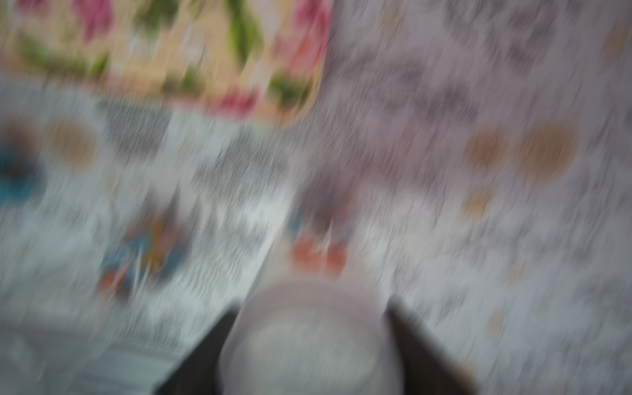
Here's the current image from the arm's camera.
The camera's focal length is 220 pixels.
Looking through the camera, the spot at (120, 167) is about 18.1 cm away.
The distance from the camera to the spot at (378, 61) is 14.9 cm.
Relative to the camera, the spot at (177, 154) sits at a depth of 17.5 cm.
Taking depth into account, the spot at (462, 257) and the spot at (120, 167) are 28.9 cm apart.
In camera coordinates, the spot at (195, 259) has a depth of 19.8 cm.
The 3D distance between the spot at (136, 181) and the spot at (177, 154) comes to 4.5 cm.
